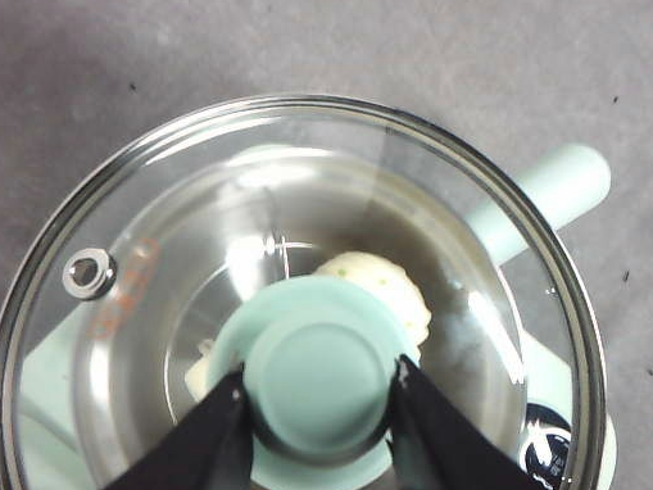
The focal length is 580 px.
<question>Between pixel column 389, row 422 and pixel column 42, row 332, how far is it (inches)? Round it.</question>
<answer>4 inches</answer>
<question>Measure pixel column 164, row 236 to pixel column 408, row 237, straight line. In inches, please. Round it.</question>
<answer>3 inches</answer>
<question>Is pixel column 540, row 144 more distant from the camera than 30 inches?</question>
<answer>no</answer>
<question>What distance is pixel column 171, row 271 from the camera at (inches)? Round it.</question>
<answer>7 inches</answer>
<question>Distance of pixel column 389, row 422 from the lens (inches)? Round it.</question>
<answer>4 inches</answer>
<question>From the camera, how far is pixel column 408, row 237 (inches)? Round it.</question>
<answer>7 inches</answer>
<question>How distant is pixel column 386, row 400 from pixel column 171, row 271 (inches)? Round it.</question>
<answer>4 inches</answer>
